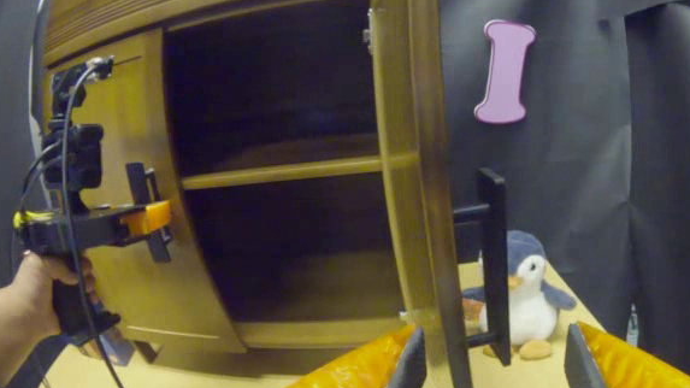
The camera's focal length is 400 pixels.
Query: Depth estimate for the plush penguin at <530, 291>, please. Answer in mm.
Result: approximately 568 millimetres
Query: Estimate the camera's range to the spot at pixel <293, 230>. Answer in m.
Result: approximately 0.928 metres
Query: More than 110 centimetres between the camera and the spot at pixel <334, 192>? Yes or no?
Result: no
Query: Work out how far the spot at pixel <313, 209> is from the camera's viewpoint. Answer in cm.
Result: approximately 90.1 centimetres
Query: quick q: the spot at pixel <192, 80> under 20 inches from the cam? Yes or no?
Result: no
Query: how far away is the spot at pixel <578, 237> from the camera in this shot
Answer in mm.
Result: approximately 1140 millimetres
